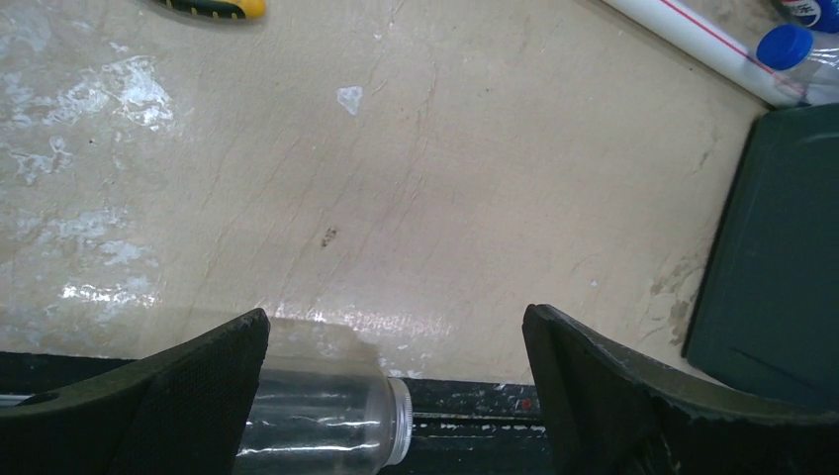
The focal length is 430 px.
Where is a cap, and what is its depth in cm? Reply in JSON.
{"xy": [785, 47], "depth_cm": 32.8}
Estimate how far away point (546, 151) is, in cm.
32.7
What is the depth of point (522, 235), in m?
0.33
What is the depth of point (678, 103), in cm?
37.0
